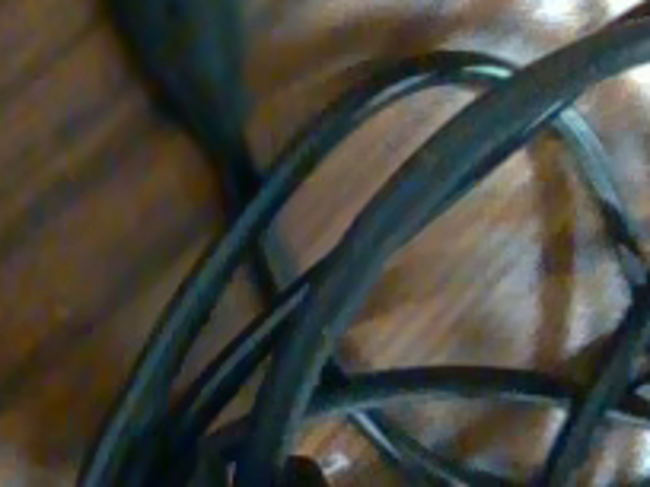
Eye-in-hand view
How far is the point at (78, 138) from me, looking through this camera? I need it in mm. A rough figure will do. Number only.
88
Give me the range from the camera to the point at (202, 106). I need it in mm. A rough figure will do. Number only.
91
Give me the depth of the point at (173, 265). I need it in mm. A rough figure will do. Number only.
98
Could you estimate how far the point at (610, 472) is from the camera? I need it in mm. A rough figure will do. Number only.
140
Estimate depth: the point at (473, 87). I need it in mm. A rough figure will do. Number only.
112
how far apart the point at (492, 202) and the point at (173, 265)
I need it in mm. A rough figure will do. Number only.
40
